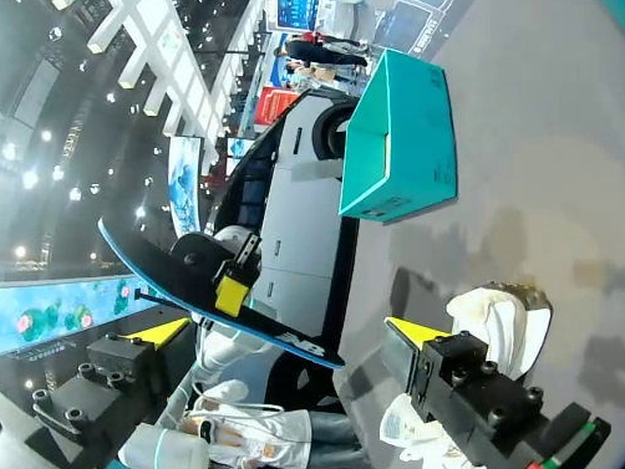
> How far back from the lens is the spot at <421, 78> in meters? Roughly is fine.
0.43
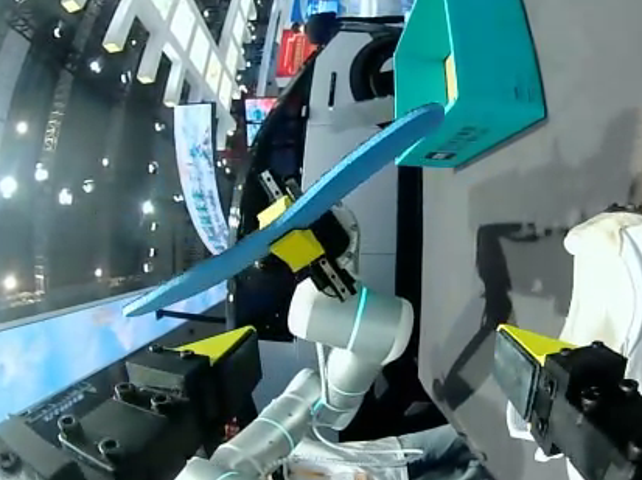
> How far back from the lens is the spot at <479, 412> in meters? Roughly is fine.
0.53
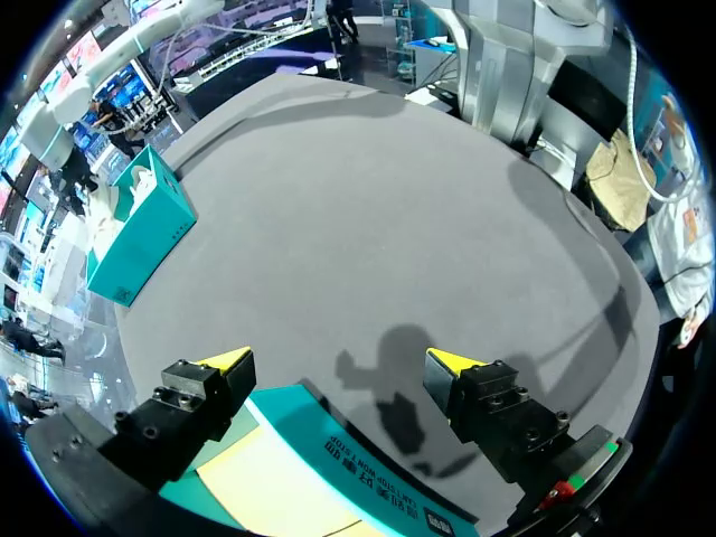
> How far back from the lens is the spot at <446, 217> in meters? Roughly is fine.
0.35
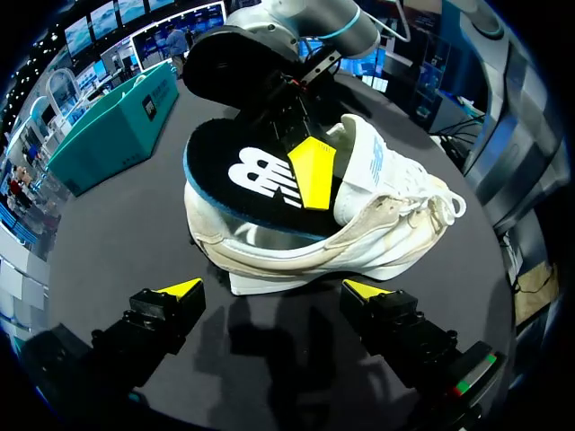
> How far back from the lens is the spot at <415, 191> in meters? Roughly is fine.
0.11
